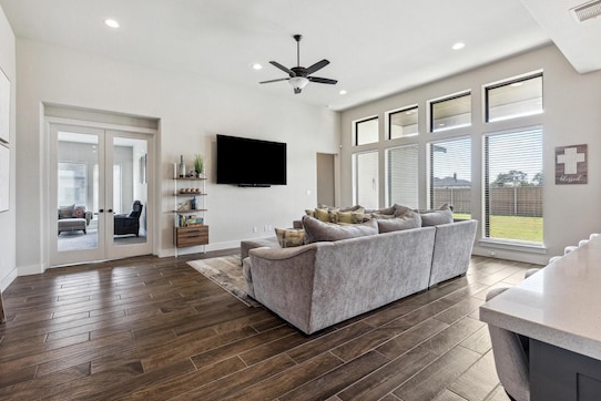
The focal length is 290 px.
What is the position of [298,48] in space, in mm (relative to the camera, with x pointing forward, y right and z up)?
(4455, -41, 2344)

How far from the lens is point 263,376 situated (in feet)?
6.25

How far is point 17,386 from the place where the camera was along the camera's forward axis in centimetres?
172

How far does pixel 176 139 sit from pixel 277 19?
9.27 feet

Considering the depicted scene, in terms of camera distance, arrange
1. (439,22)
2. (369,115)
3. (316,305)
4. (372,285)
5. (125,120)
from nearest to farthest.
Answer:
(316,305) < (372,285) < (439,22) < (125,120) < (369,115)

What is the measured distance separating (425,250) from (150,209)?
4588 millimetres

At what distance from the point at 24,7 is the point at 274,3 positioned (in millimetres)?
3018

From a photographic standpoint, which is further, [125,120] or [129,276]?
[125,120]

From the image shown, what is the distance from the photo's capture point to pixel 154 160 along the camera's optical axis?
207 inches

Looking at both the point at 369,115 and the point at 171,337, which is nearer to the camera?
the point at 171,337

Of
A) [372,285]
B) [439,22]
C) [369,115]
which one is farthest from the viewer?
[369,115]

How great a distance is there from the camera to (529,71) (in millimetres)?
4894

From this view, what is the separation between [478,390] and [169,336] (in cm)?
220

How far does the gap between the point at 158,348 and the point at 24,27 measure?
4593 mm

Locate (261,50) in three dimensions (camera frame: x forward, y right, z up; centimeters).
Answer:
(451, -63, 236)

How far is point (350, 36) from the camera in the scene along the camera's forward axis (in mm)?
4175

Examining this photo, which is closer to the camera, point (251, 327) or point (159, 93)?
point (251, 327)

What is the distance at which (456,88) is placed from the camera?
5788mm

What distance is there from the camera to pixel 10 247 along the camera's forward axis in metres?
3.66

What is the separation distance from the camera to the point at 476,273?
4.38m

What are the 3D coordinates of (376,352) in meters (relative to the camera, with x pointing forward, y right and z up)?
(2.22, 0.54, -1.11)

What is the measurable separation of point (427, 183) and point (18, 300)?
22.3ft

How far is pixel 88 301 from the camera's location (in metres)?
3.04
